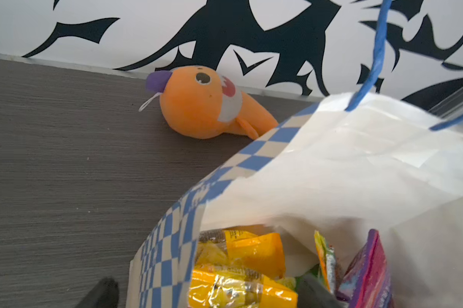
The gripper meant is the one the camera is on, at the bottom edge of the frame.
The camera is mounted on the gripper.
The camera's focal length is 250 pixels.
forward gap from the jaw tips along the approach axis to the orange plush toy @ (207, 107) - 27 cm
